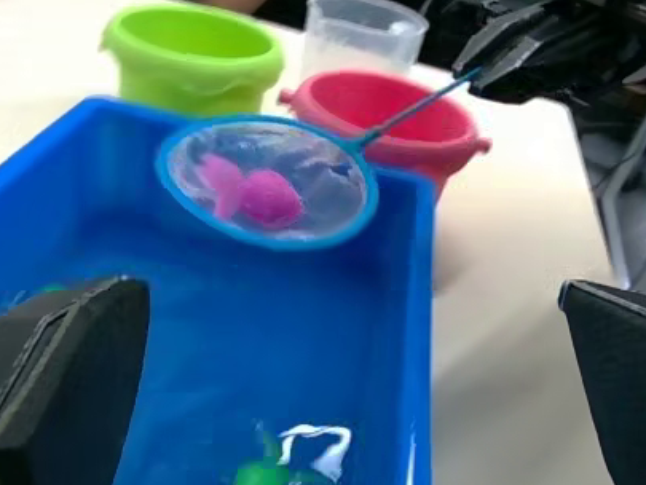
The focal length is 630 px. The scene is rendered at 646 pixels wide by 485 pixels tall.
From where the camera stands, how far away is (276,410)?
0.27m

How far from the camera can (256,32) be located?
49.0 cm

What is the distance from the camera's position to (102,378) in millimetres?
77

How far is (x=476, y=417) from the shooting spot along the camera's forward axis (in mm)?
307

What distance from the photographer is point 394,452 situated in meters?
0.20

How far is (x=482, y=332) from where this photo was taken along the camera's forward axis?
369 millimetres

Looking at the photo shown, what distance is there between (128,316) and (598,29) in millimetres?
272

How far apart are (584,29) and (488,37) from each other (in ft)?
0.15

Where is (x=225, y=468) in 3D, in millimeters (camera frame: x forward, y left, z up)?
(247, 39, -90)

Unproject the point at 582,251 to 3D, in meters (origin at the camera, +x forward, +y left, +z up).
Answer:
(0.475, -0.200, -0.007)

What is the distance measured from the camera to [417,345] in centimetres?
23.2

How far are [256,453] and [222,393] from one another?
0.04 meters

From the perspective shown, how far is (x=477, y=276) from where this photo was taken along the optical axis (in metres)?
0.42

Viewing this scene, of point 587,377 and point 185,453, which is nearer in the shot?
point 587,377

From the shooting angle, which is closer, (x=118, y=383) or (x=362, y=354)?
(x=118, y=383)

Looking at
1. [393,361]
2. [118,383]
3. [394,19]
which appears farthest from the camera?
[394,19]

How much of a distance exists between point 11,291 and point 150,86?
171 millimetres

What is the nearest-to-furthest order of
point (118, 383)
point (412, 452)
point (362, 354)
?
1. point (118, 383)
2. point (412, 452)
3. point (362, 354)

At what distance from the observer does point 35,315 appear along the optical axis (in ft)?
0.24

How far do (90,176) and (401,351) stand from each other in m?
0.20

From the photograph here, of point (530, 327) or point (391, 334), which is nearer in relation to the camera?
point (391, 334)

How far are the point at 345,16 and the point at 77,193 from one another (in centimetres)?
31.5

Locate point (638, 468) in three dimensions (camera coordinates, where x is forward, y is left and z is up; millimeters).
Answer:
(77, -40, -29)
